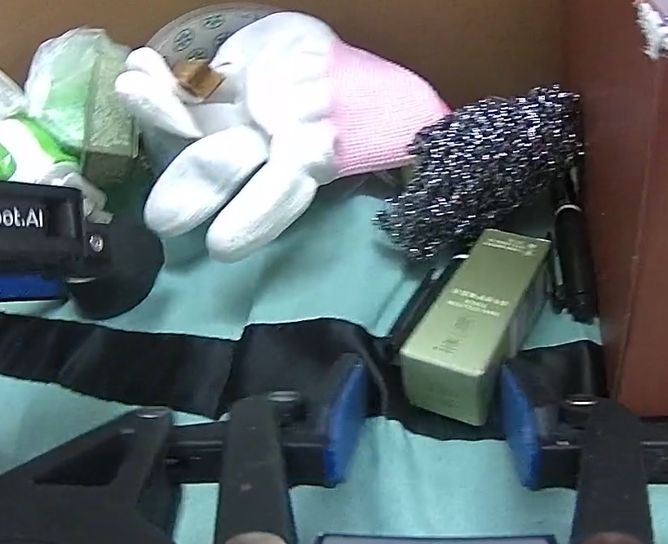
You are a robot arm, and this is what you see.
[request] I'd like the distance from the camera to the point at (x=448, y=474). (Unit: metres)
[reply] Roughly 0.145 metres.
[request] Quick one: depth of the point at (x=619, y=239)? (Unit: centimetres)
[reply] Roughly 13.0 centimetres.
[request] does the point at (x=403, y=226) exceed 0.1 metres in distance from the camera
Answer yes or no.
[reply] Yes.
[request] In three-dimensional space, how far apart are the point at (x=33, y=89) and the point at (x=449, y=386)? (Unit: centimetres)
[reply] Roughly 22.6 centimetres.
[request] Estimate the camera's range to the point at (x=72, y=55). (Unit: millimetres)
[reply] Roughly 253 millimetres.
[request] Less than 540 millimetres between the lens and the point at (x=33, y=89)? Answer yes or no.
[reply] Yes.
